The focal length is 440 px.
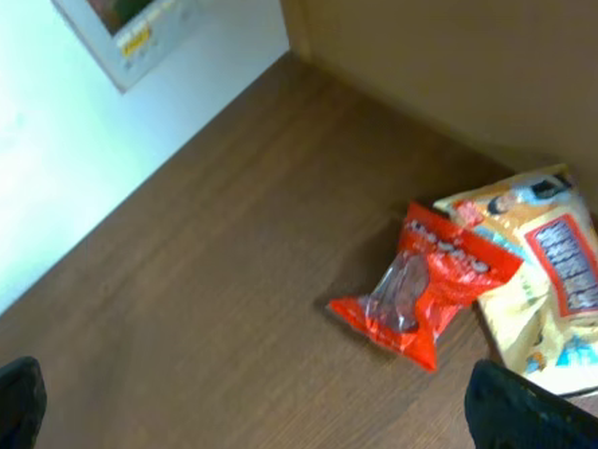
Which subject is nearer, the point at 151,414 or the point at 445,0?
the point at 445,0

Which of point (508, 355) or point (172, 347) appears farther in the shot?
point (172, 347)

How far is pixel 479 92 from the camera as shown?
45.3 centimetres

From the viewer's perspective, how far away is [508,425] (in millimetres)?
85

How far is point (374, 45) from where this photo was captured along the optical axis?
51.4cm

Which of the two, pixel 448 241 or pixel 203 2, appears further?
pixel 203 2

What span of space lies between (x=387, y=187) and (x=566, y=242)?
18.1 centimetres

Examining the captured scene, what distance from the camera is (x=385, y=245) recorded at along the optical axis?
479mm

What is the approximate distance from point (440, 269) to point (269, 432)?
0.22 metres

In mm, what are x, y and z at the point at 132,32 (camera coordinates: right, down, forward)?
(-174, -200, 437)

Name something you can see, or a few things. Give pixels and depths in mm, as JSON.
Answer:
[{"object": "yellow packet", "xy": [559, 284], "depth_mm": 396}, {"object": "red packet", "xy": [426, 289], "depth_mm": 396}]

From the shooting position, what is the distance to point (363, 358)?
0.43 metres

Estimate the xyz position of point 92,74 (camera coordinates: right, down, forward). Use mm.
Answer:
(-219, -159, 439)

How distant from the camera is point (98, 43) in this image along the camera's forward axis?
41.7 cm

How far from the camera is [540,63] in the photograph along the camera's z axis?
384mm

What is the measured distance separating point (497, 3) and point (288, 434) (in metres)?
0.42

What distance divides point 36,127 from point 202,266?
0.765 feet

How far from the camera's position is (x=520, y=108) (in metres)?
0.43
